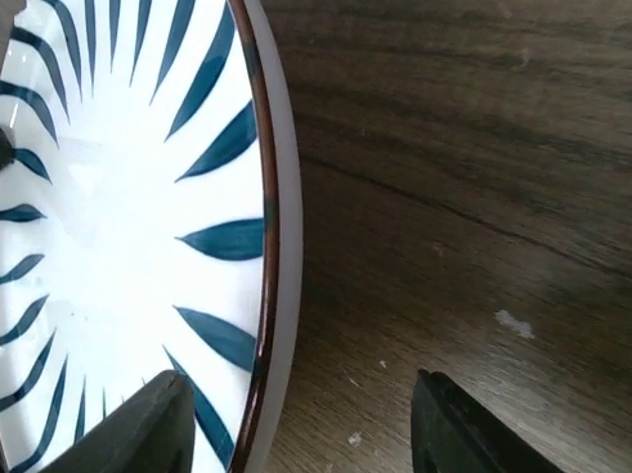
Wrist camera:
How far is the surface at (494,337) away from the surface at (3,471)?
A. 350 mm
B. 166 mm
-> A.
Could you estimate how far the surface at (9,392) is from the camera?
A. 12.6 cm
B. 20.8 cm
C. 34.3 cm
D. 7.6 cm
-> B.
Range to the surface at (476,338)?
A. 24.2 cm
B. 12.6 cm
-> B.
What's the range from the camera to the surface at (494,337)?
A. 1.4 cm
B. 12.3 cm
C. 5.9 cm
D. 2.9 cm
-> B.
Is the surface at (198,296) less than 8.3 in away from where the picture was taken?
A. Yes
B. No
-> A.
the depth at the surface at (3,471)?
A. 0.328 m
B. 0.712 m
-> A.
